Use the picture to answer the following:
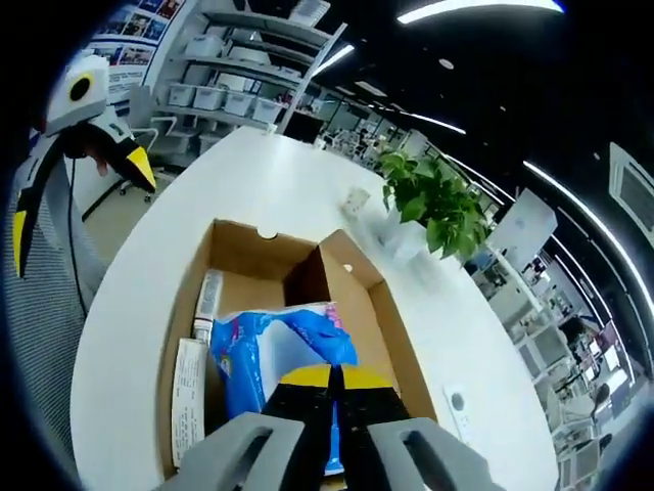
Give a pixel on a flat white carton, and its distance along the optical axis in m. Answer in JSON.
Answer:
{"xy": [188, 394], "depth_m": 0.115}

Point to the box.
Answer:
[184,338]

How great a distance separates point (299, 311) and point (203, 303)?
14.4cm

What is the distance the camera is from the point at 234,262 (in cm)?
28.9

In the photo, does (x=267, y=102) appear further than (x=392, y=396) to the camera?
Yes

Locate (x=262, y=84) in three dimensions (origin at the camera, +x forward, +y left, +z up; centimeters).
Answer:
(322.1, 160.3, 382.6)

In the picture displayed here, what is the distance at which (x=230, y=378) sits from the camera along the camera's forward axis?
0.343 feet

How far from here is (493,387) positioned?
0.380 metres

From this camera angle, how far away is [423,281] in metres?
0.595

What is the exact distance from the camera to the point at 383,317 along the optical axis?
13.93 inches

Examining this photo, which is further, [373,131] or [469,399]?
[373,131]

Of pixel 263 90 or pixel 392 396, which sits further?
pixel 263 90

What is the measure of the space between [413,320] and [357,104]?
6.872 m

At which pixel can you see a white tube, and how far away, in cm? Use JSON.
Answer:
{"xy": [207, 295], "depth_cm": 22.4}

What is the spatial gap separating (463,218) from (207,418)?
610 mm

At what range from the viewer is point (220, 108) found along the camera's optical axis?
1584 millimetres

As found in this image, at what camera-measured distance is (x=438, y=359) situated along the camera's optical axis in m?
0.378

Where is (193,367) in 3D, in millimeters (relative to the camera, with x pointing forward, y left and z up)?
(133, 118, -86)

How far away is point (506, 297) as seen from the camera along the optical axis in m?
2.253

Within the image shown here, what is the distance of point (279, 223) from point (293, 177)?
0.345 m
